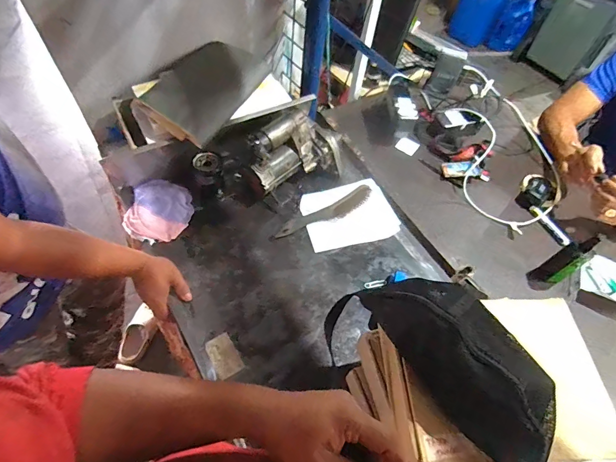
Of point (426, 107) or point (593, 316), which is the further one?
point (426, 107)

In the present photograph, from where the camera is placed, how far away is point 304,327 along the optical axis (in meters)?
0.702

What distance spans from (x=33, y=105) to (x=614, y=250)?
251.6 centimetres

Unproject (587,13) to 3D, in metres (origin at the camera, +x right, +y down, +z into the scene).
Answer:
(1.459, -1.134, 1.985)

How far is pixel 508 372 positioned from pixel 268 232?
1.721ft

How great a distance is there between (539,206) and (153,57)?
92.7 cm

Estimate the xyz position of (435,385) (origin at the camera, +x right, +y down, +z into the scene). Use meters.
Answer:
(0.147, 0.179, 0.435)

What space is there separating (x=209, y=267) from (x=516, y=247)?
0.661 m

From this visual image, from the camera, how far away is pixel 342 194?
2.829ft

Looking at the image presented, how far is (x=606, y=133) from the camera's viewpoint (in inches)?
42.99

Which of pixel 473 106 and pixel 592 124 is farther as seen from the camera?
pixel 592 124

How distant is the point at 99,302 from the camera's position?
99.3 cm

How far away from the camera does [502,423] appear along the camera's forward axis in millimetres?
404

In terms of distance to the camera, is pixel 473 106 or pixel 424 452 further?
pixel 473 106

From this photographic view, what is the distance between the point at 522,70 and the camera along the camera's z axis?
2.236 m

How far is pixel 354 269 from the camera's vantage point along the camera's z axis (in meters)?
0.781

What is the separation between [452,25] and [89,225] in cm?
242.9

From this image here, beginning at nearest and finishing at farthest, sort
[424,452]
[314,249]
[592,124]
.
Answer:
[424,452] < [314,249] < [592,124]

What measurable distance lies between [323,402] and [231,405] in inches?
3.39

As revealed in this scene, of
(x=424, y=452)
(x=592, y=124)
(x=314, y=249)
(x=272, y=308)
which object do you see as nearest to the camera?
(x=424, y=452)

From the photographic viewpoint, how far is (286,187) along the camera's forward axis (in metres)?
1.002

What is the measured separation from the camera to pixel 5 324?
0.692 metres

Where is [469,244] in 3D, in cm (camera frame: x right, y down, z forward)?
(35.4, 2.9, 82.9)
